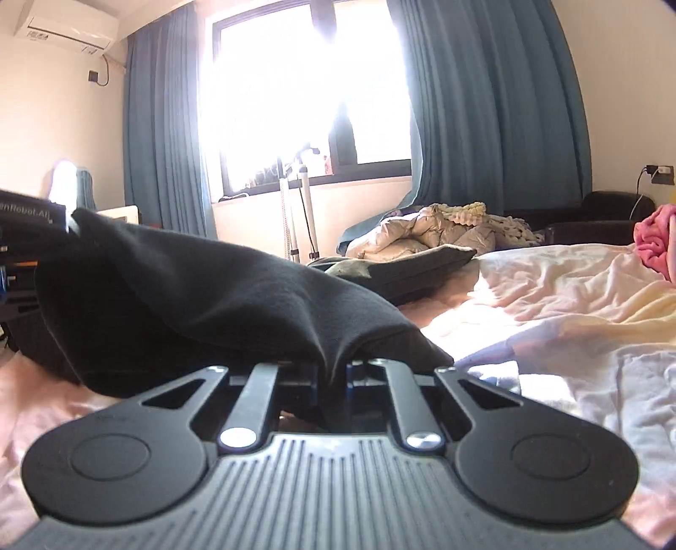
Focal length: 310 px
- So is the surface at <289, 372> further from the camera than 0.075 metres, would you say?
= yes
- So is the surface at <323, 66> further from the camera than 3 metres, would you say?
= no
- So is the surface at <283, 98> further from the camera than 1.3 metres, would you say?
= yes
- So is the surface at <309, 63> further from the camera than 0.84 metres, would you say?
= yes
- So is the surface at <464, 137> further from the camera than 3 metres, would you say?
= no
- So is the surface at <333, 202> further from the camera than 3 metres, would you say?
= no
